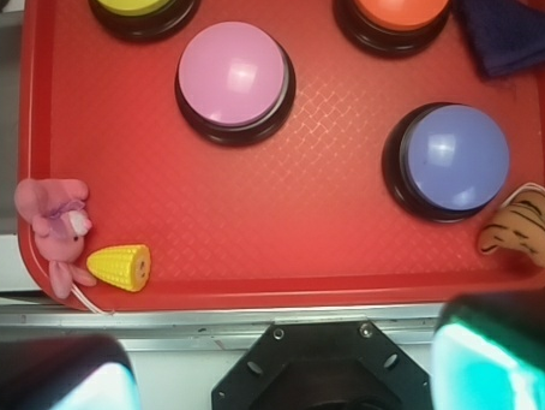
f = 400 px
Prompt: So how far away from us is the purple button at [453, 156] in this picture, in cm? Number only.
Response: 26.1

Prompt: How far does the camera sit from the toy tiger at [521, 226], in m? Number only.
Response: 0.259

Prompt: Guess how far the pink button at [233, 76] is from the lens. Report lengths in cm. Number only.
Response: 26.8

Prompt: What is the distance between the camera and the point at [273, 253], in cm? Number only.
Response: 29.7

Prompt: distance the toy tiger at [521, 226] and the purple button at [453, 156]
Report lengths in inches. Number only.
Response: 2.7

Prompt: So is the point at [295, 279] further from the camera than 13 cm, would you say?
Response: yes

